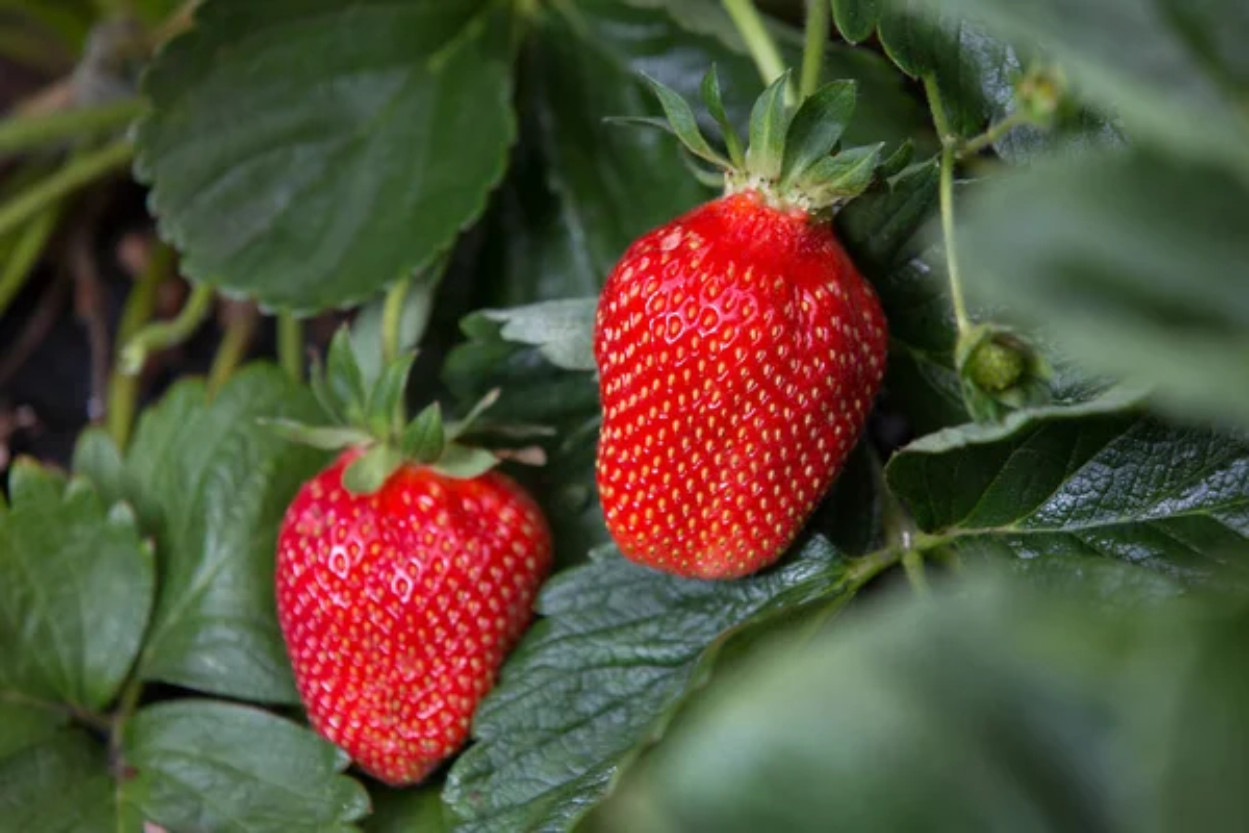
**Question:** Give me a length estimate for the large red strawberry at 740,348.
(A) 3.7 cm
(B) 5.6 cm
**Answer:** B

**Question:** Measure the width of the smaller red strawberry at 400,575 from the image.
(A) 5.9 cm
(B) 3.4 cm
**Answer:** B

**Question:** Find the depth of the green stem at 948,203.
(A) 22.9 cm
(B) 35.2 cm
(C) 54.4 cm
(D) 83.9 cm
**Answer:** A

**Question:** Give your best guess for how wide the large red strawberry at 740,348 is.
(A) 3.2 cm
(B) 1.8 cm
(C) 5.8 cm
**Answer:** A

